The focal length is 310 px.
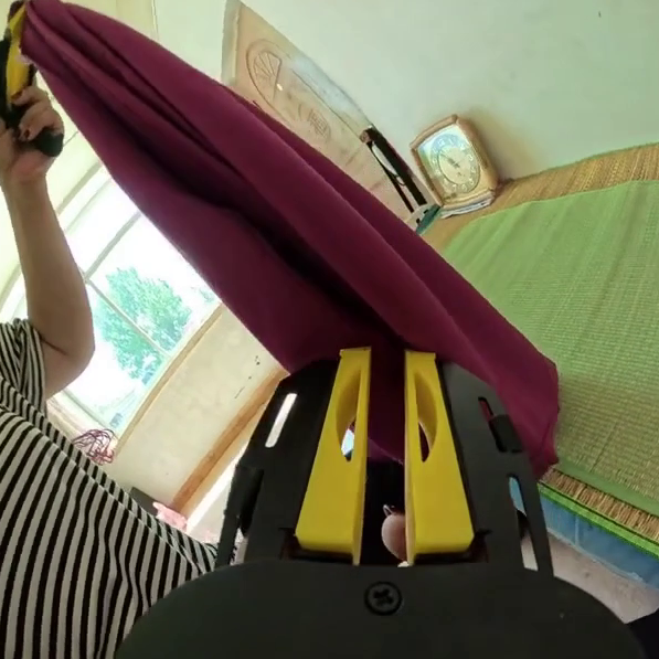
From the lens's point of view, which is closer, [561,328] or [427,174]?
[561,328]

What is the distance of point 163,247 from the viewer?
118.22 inches

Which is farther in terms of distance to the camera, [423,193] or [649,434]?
[423,193]

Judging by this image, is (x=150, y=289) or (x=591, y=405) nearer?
(x=591, y=405)

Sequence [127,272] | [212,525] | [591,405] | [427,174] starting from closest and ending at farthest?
[591,405] < [427,174] < [212,525] < [127,272]

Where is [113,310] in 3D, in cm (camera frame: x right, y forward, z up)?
(-236.8, 299.8, 24.7)

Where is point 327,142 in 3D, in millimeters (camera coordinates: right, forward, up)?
(-52, 1805, 1184)

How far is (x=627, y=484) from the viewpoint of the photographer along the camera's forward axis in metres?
0.184

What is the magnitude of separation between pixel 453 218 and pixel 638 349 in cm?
104.0

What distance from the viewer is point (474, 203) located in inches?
42.11

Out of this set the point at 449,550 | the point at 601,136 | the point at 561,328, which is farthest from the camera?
the point at 601,136

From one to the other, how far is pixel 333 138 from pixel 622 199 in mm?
1650

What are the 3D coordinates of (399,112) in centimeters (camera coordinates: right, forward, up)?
(25.6, 113.2, 93.6)

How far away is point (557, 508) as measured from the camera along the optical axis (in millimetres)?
238

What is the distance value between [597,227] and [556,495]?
55.5cm

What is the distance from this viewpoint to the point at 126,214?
2.929m

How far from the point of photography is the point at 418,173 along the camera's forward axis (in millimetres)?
1299

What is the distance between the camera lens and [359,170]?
1.801 metres

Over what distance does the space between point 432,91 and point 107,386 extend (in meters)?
3.869

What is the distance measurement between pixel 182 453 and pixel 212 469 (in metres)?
0.376

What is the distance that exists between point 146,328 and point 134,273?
1.952 ft

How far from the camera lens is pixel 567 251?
50.5 cm

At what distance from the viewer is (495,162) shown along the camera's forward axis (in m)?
0.978
